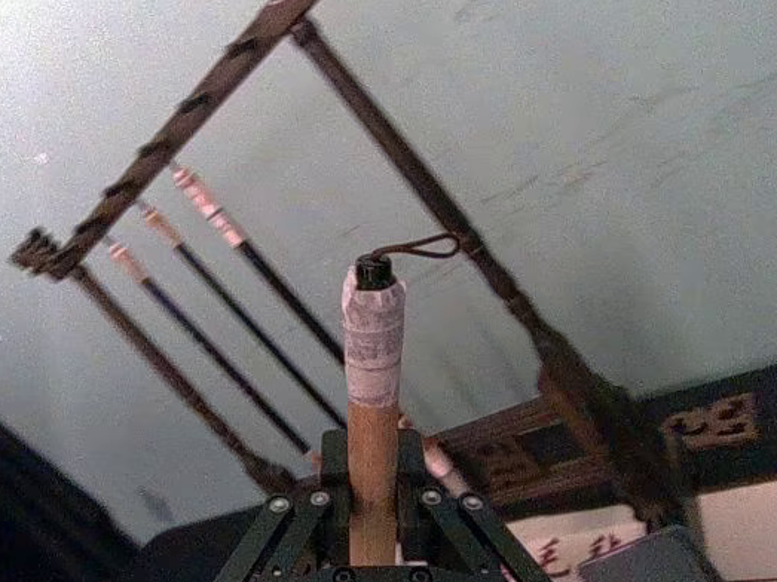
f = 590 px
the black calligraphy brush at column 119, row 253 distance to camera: 359mm.
